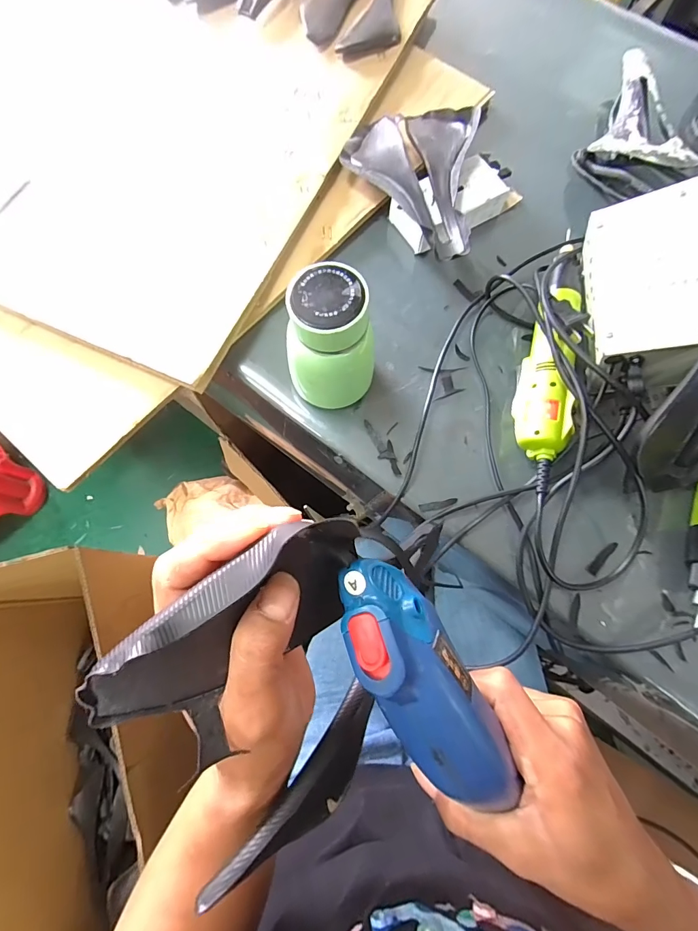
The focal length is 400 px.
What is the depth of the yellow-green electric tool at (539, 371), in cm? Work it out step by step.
Edges: (552, 284), (541, 462)
True size across the view ≈ 17.3 cm
Apparent size = √((552 − 541)² + (462 − 284)²) = 178 px
Depth = focal length × true size / apparent size = 400 × 17.3 / 178 = 38.9 cm
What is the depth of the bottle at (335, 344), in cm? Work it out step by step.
Edges: (330, 261), (329, 409)
True size across the view ≈ 13.2 cm
Apparent size = √((330 − 329)² + (409 − 261)²) = 148 px
Depth = focal length × true size / apparent size = 400 × 13.2 / 148 = 35.7 cm
